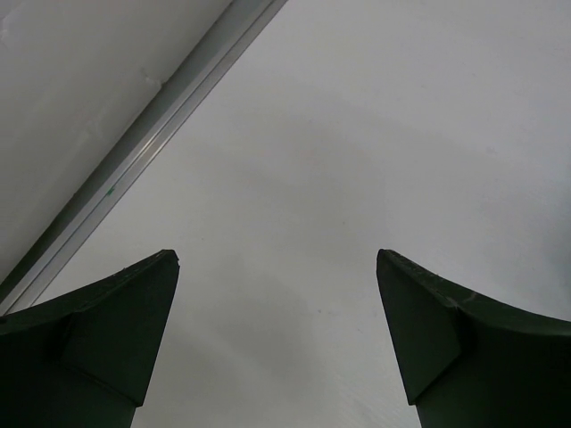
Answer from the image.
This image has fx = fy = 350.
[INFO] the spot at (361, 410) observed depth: 23.7 centimetres.
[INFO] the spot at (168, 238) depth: 29.3 centimetres.
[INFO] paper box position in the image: Not found.
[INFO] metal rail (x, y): (134, 169)
